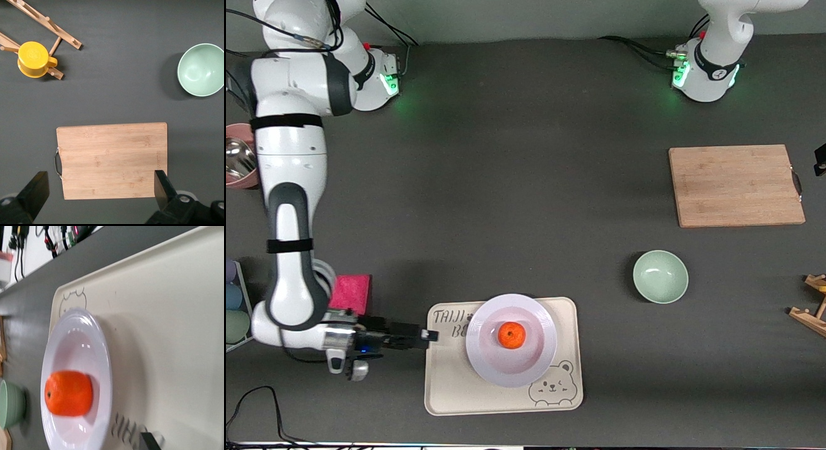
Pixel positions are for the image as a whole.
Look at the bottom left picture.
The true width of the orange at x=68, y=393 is 7 centimeters.
